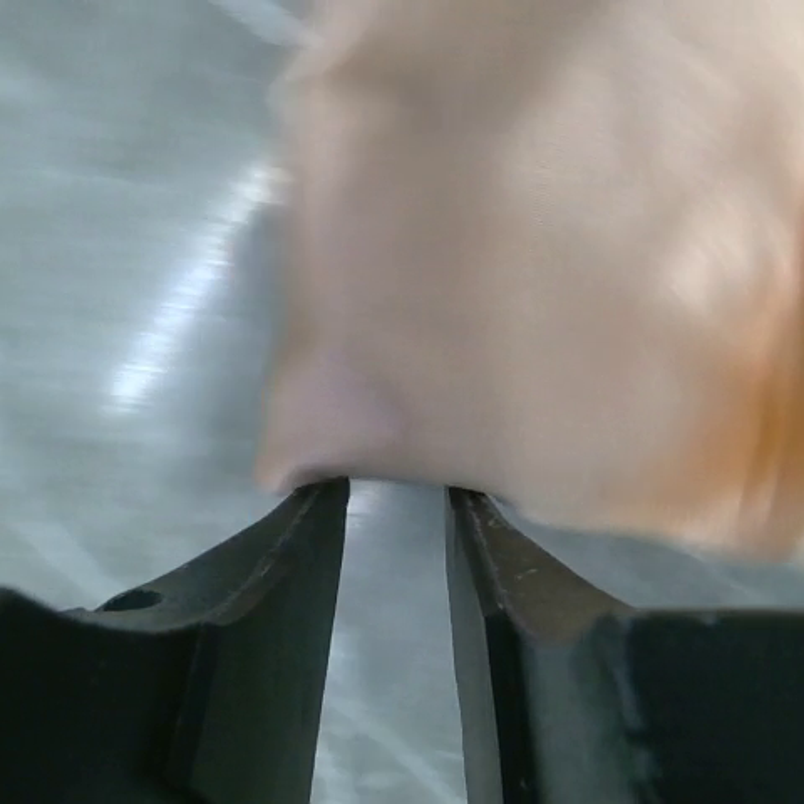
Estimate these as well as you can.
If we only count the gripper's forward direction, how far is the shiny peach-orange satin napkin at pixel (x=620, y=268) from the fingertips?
1.1 inches

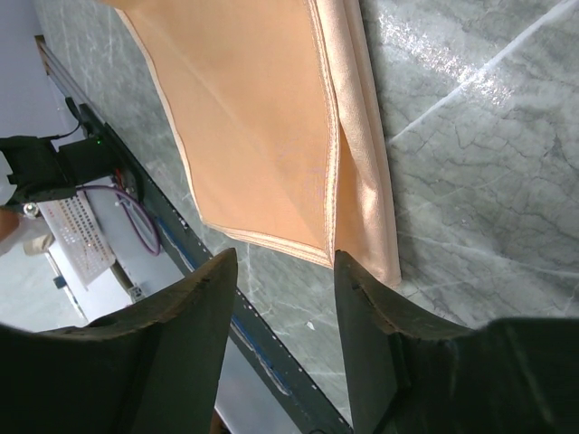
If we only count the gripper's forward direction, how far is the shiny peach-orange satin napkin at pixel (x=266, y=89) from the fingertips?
4.5 inches

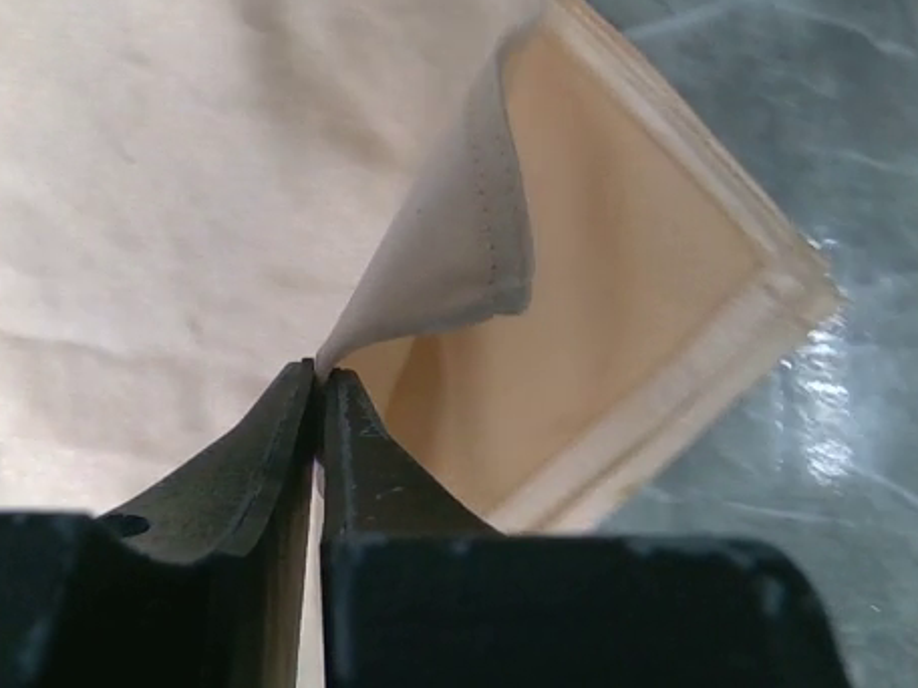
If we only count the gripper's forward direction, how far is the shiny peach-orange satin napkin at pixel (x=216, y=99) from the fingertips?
3.8 inches

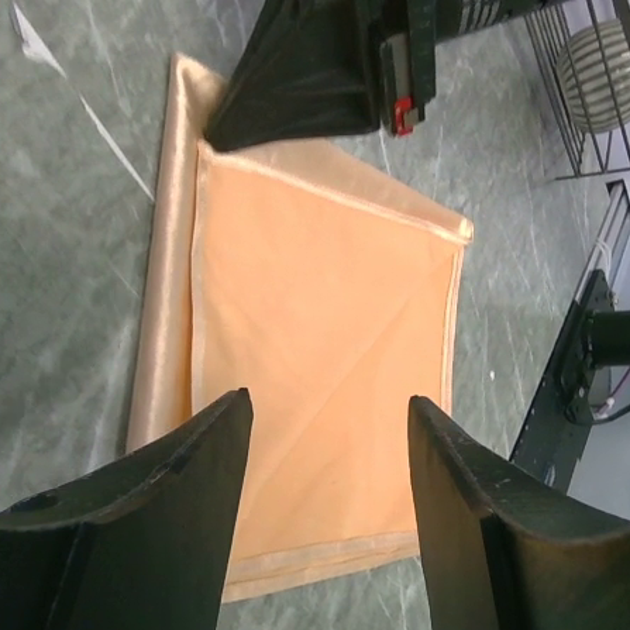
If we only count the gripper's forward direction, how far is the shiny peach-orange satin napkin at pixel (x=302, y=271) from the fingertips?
5.7 inches

